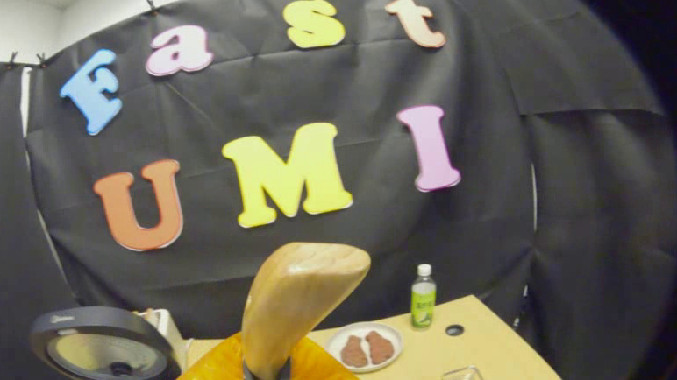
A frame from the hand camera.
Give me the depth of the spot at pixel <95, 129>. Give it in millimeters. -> 664 mm
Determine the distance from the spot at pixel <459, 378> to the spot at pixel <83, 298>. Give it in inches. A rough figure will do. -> 48 in
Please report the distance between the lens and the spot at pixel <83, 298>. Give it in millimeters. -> 639 mm
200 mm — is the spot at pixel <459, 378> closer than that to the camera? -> no
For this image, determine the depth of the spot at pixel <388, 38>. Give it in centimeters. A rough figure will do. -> 89 cm
